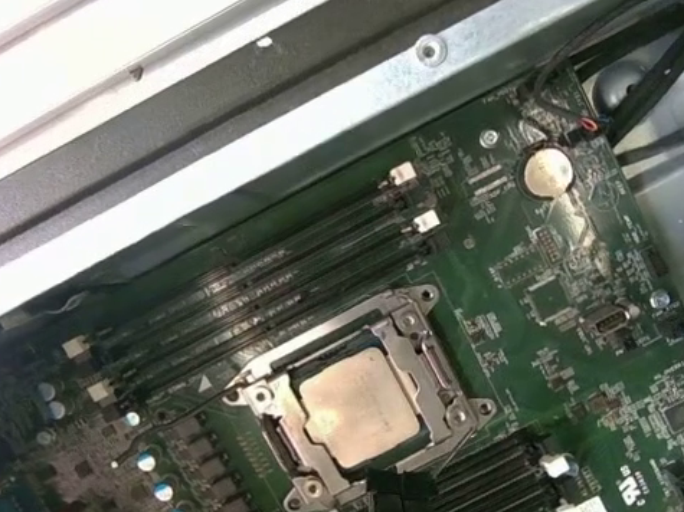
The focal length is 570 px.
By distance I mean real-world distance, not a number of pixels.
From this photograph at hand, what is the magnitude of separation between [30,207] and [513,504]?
0.748 ft

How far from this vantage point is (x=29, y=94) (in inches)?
10.54

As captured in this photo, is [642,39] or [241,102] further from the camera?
[642,39]

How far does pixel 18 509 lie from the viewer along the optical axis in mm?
252

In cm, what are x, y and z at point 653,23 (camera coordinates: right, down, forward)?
(13.7, -10.3, 24.7)

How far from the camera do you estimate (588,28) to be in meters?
0.194

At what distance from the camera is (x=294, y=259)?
0.796 ft

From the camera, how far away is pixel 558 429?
0.246 metres

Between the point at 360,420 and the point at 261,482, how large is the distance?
0.180ft

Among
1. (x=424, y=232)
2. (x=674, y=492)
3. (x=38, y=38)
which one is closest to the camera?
(x=424, y=232)

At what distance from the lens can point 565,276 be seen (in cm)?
24.1

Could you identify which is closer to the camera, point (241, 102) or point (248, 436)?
point (241, 102)

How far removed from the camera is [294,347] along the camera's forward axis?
24.6 cm

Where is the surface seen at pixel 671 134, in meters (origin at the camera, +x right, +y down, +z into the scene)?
(0.148, -0.055, 0.250)

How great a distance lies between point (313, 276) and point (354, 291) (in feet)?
0.061

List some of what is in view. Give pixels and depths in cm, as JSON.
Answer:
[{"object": "socket", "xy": [418, 335], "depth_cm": 24.1}, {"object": "cpu", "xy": [356, 407], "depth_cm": 24.0}]

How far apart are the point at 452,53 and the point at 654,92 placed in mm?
195

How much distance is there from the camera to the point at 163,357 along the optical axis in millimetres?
248
